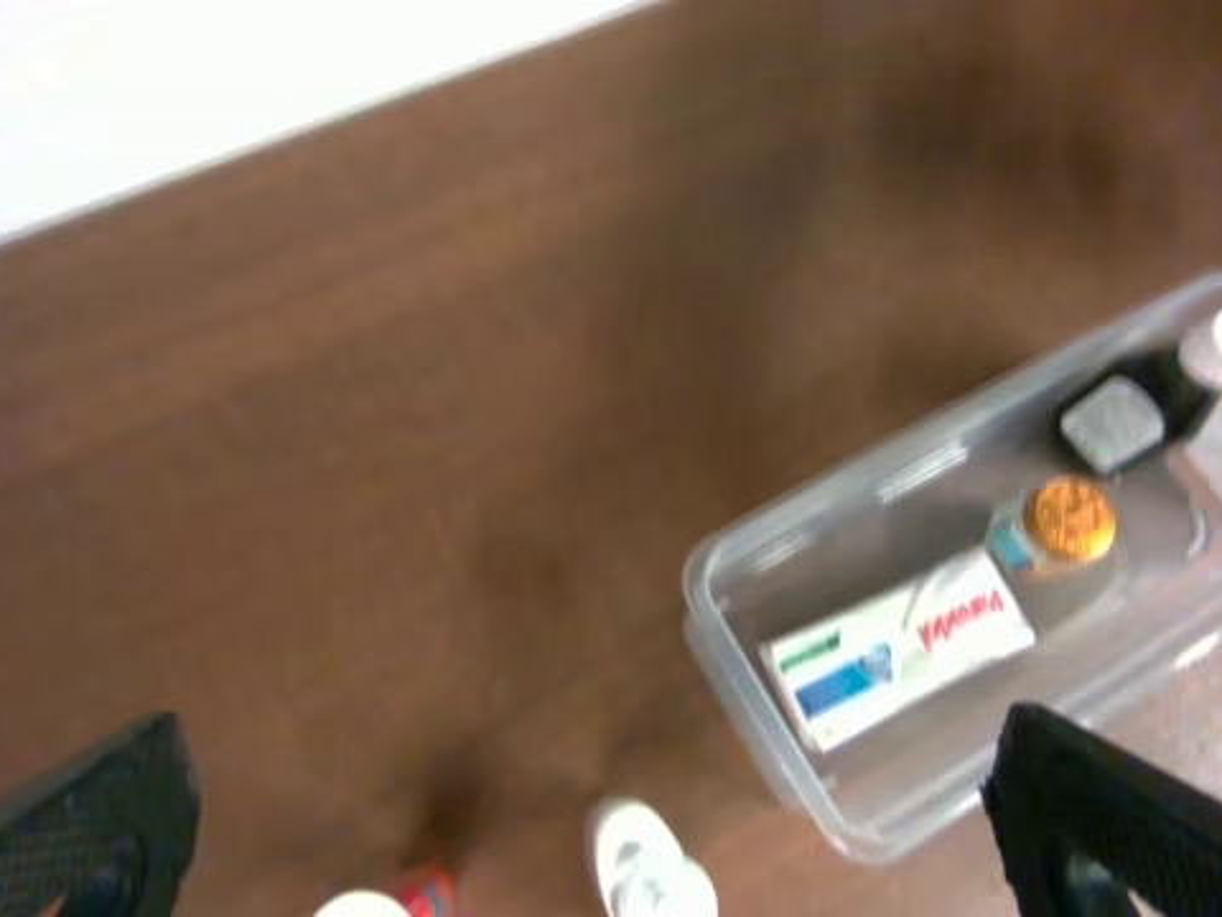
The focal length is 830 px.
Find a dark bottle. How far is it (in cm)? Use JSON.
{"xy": [1144, 406], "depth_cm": 41.0}
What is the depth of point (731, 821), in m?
0.385
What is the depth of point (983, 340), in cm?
48.5
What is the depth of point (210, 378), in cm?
45.8
